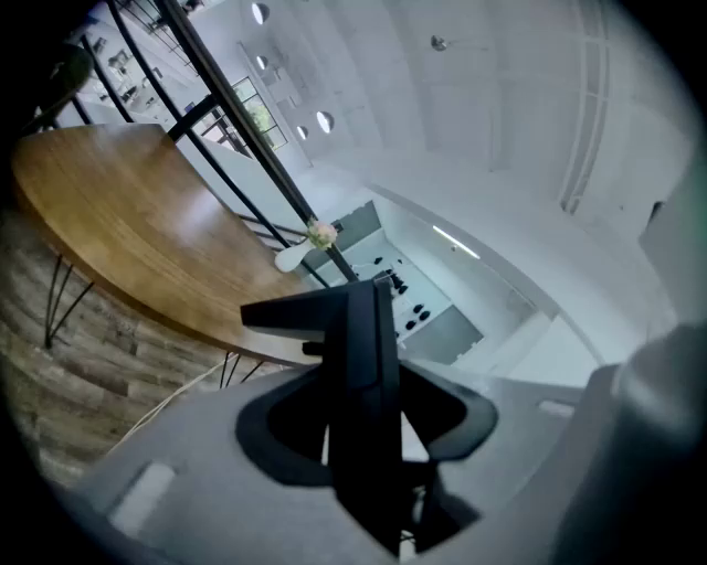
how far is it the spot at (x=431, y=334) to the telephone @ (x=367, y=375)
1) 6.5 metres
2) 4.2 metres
2) 4.2 metres
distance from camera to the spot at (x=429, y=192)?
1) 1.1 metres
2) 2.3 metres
2) 2.3 metres
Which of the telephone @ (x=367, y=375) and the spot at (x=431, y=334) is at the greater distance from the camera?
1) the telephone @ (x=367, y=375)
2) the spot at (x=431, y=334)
2) the spot at (x=431, y=334)
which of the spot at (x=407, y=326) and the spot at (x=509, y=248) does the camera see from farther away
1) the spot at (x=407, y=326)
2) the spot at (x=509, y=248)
1) the spot at (x=407, y=326)
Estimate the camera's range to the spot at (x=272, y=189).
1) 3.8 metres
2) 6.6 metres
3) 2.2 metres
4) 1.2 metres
3) 2.2 metres
